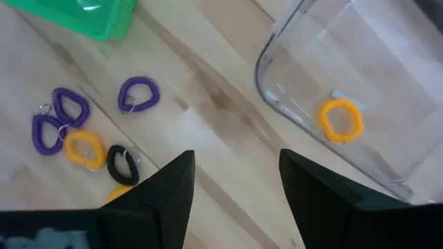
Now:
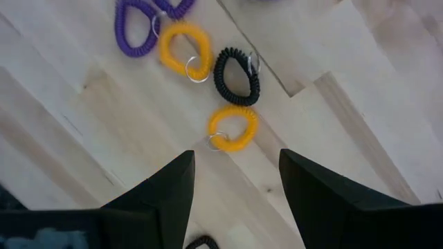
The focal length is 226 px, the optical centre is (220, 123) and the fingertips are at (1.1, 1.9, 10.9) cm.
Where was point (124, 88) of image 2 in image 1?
[42, 178]
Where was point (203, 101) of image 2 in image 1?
[101, 183]
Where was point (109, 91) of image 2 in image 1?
[31, 180]
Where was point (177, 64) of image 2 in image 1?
[80, 158]
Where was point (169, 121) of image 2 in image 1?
[78, 200]
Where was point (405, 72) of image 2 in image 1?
[241, 153]
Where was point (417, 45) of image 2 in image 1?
[242, 135]
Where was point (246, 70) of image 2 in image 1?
[127, 160]
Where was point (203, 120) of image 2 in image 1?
[103, 197]
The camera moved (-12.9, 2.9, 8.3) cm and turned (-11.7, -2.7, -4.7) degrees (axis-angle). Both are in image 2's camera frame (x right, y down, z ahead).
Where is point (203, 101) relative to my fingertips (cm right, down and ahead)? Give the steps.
Same point in image 1: (101, 183)
Lens distortion: small
Corrected for the turn = (101, 183) rotated by (11.7, 2.7, 4.7) degrees = (115, 126)
Disparity in x = 115 − 203 = -88 px
Pixels from centre = 115 − 220 = -105 px
Depth = (focal length × move right − pixels from centre × move ahead) ÷ disparity = (226 × (-12.9) − (-105) × 8.3) ÷ (-88) = (-2915.4 − (-871.5)) ÷ (-88) = -2043.9 ÷ (-88) = 23.2 cm
Right of the camera = (x − centre x) × depth ÷ focal length = (203 − 220) × 23.2 ÷ 226 = -1.7 cm
Down from the camera = (y − centre y) × depth ÷ focal length = (101 − 123) × 23.2 ÷ 226 = -2.3 cm
From the fingertips = (right, down, depth) − fingertips = (-1.7, -2.3, 23.2) − (1.1, 1.9, 10.9) = (-2.8, -4.2, 12.3) cm
Between the fingers? no
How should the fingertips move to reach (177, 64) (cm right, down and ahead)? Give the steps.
Same point in image 1: (80, 158)
Lens distortion: small
Corrected for the turn = (80, 158) rotated by (11.7, 2.7, 4.7) degrees = (95, 101)
Disparity in x = 95 − 177 = -82 px
Pixels from centre = 95 − 220 = -125 px
Depth = (focal length × move right − pixels from centre × move ahead) ÷ disparity = (226 × (-12.9) − (-125) × 8.3) ÷ (-82) = (-2915.4 − (-1037.5)) ÷ (-82) = -1877.9 ÷ (-82) = 22.9 cm
Right of the camera = (x − centre x) × depth ÷ focal length = (177 − 220) × 22.9 ÷ 226 = -4.4 cm
Down from the camera = (y − centre y) × depth ÷ focal length = (64 − 123) × 22.9 ÷ 226 = -6.0 cm
From the fingertips = (right, down, depth) − fingertips = (-4.4, -6.0, 22.9) − (1.1, 1.9, 10.9) = (-5.5, -7.9, 12.0) cm
Between the fingers? no
